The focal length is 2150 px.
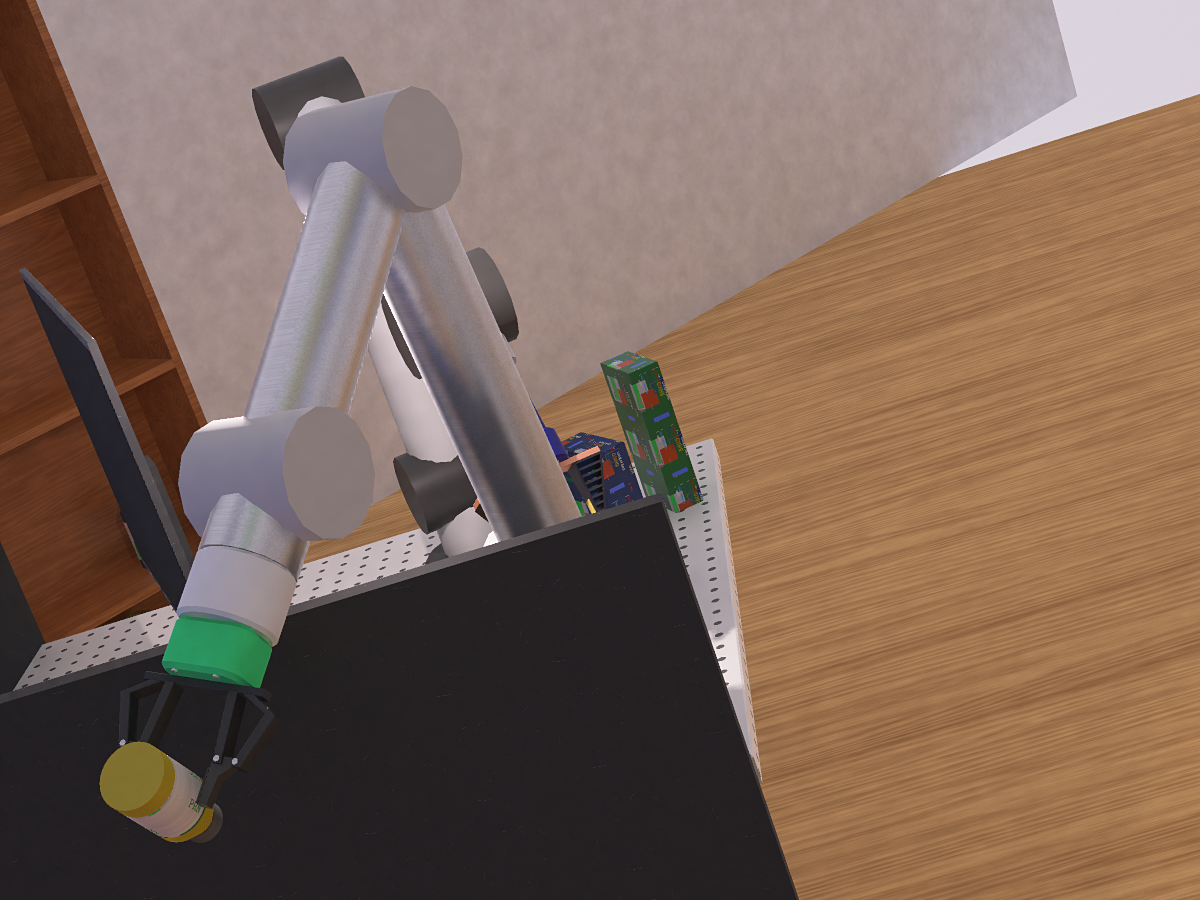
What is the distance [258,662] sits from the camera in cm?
151.0

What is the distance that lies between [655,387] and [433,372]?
65.9 cm

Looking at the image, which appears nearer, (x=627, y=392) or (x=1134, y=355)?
(x=627, y=392)

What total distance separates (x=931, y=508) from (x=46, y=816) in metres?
2.690

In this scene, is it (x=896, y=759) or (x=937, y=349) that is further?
(x=937, y=349)

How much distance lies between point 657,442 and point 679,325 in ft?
11.676

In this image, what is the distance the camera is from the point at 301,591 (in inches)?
102.03

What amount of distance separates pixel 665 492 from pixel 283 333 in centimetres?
89.4

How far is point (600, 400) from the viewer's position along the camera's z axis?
5525 mm

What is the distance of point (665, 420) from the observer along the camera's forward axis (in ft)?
7.866

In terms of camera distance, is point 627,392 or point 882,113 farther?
point 882,113

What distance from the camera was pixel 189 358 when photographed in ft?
16.359

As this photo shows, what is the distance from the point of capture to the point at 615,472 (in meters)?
2.129

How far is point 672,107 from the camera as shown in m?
5.894

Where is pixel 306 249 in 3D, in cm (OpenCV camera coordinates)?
(-22.3, -15.3, 163.6)

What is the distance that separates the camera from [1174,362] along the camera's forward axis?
4442 millimetres

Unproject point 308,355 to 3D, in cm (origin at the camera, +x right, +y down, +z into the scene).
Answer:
(-21.4, -6.9, 158.1)

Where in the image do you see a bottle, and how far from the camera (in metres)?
(158, 794), 1.427 metres
